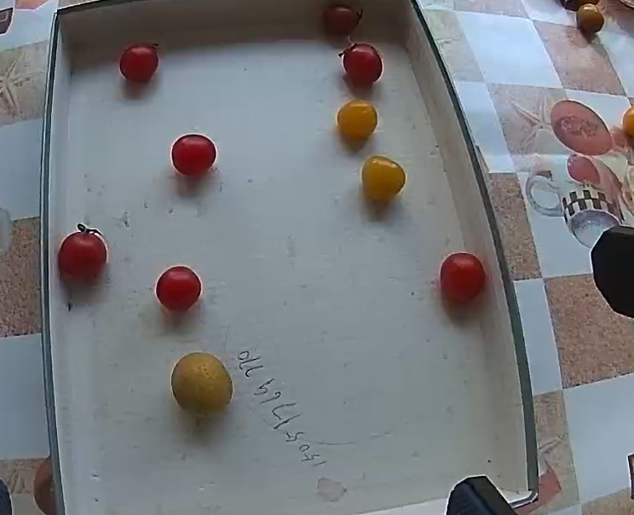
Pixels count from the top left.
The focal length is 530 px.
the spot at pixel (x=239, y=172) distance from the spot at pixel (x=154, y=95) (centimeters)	7.0
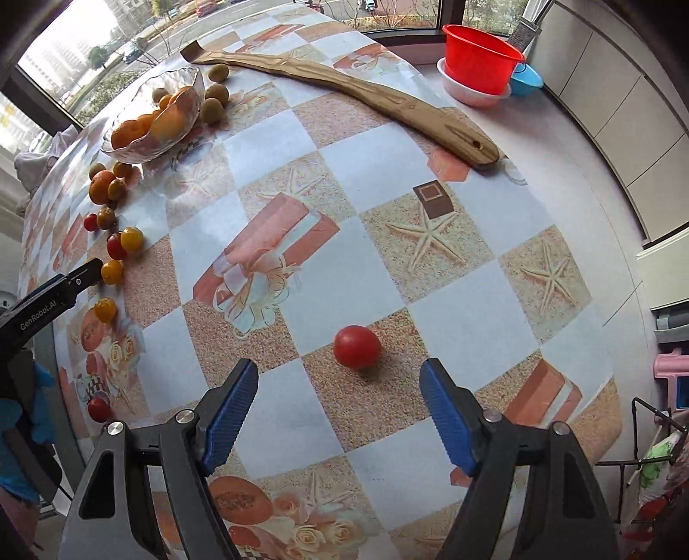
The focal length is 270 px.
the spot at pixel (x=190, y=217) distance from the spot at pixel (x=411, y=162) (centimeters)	16.7
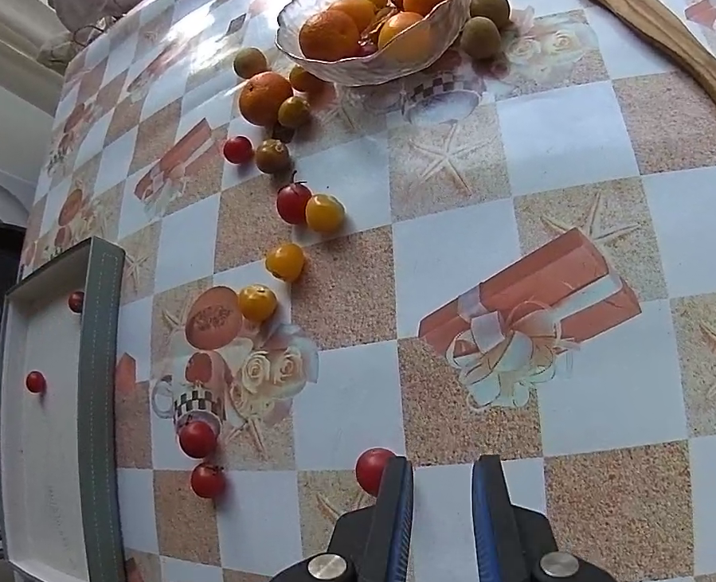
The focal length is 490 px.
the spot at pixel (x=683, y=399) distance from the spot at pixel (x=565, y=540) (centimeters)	8.2
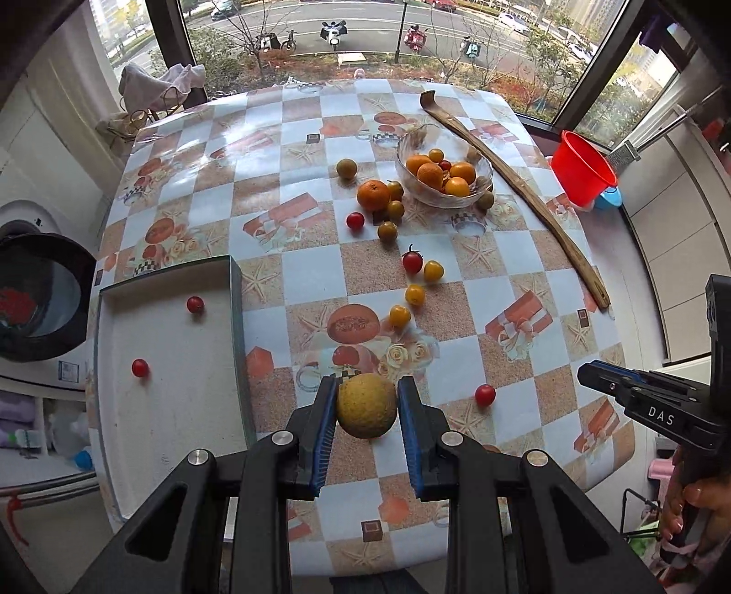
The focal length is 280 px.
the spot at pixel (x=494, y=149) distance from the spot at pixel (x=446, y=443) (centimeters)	47.9
